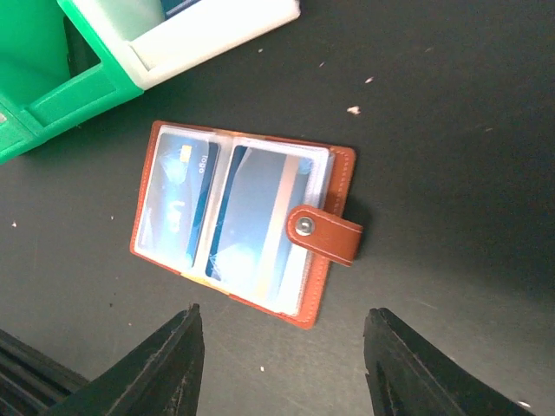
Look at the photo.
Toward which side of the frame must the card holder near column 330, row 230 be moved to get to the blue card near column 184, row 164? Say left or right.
Left
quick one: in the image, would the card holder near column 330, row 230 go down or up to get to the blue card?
Up
